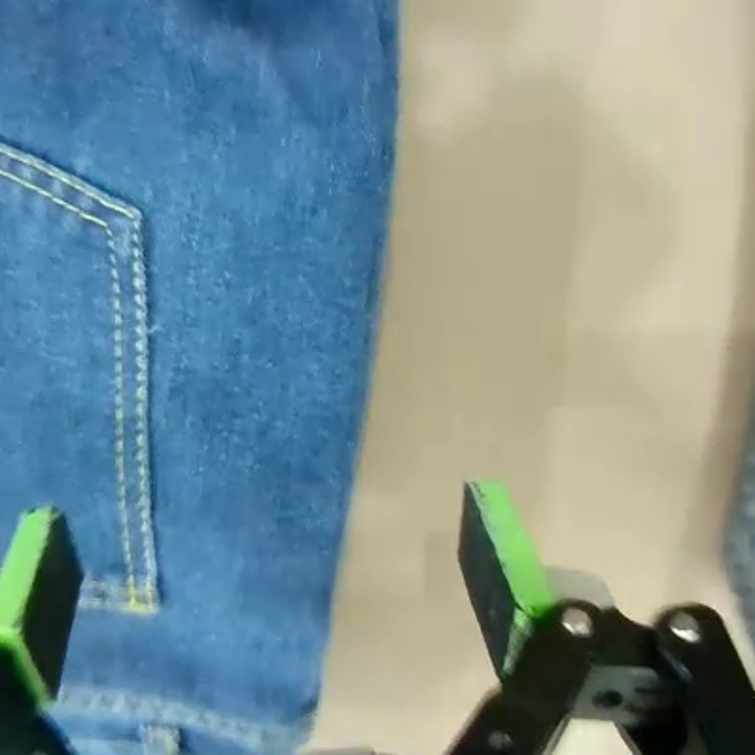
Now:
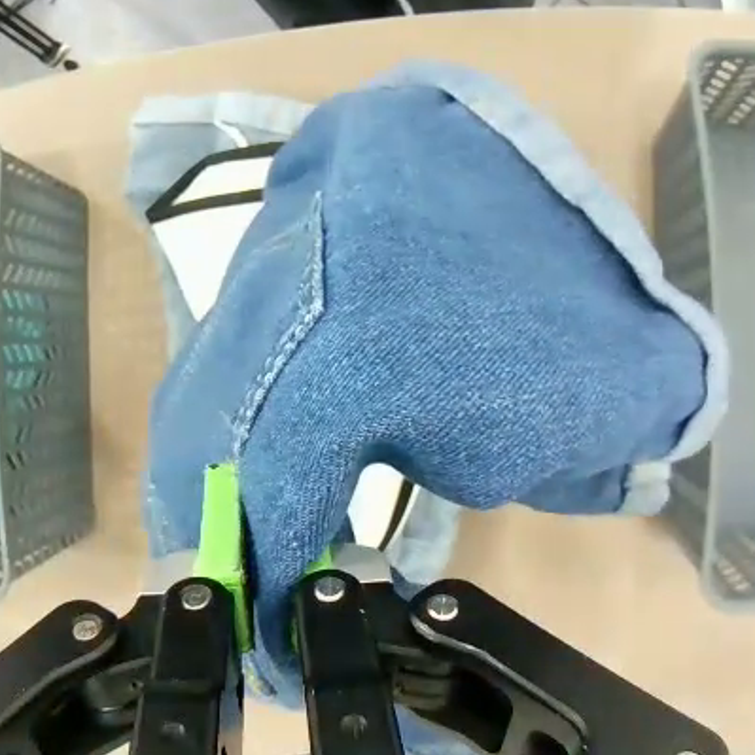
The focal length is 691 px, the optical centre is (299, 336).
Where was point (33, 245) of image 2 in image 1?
out of view
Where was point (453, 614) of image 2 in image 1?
on the gripper
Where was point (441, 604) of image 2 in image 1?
on the gripper
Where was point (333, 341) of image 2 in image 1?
moved
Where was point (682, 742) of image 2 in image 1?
on the gripper
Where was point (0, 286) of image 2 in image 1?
out of view
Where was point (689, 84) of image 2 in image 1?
out of view
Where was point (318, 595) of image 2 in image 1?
on the gripper
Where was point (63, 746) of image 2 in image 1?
on the gripper
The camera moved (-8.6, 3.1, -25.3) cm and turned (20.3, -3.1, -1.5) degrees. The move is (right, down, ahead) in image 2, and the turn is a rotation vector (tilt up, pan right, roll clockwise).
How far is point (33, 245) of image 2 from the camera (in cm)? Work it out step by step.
Same point in image 1: out of view, so can't triangulate
Depth ≈ 44.4 cm
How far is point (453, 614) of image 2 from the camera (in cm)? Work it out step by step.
Same point in image 1: it moves with the camera, so can't triangulate
Depth ≈ 10.1 cm
